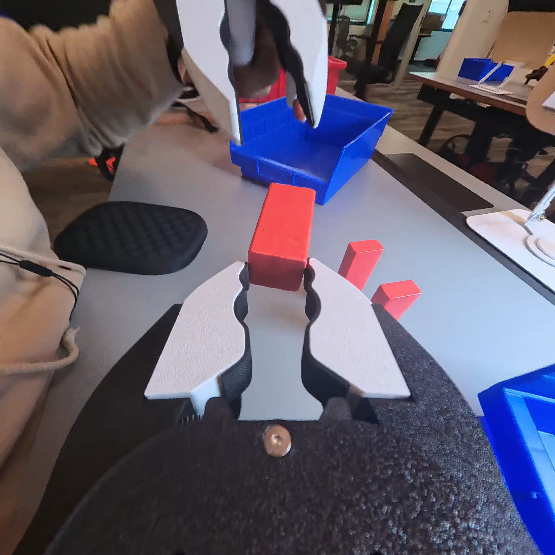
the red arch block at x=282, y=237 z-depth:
12.3 cm.
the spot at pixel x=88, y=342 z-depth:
23.0 cm.
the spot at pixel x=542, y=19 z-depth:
122.1 cm.
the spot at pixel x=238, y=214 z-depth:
38.6 cm.
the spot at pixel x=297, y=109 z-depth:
19.4 cm.
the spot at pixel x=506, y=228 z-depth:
39.8 cm.
